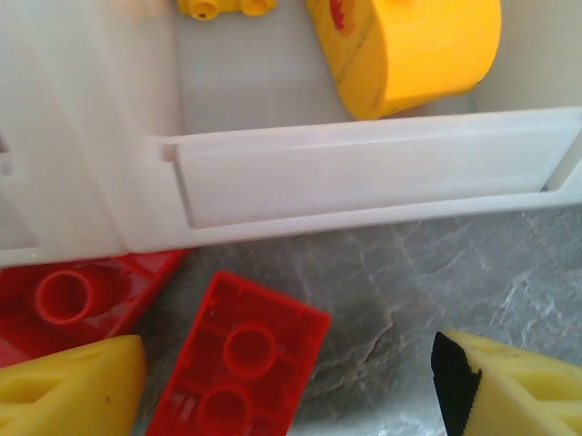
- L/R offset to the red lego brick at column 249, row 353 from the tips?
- 1.1 centimeters to the left
